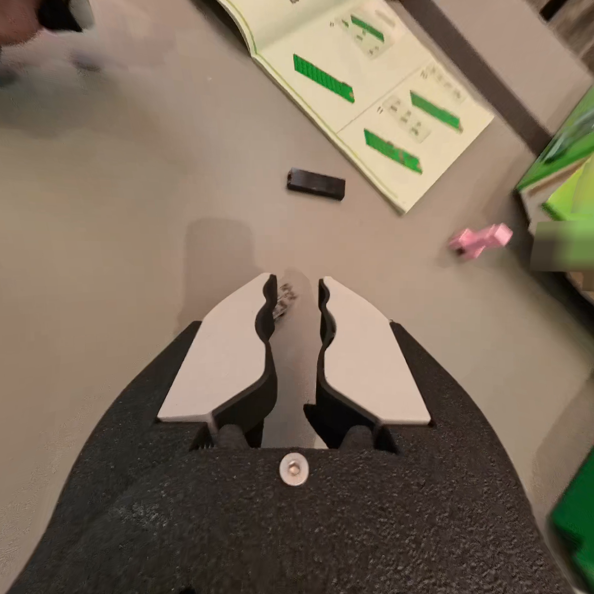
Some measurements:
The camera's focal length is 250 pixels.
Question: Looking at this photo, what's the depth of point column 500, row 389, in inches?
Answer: 8.8 inches

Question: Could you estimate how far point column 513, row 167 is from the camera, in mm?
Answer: 277 millimeters

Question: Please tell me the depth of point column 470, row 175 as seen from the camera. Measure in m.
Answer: 0.260 meters

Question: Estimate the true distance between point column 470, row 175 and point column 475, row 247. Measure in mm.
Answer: 94 millimeters

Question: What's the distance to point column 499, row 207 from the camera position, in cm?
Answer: 26.2 centimeters

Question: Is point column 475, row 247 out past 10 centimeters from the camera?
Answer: yes

